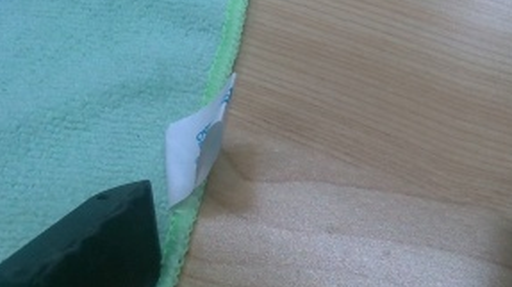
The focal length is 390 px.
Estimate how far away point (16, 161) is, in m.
0.11
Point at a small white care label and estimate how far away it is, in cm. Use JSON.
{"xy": [195, 132], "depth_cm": 10.7}
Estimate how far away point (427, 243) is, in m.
0.10
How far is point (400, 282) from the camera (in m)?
0.10
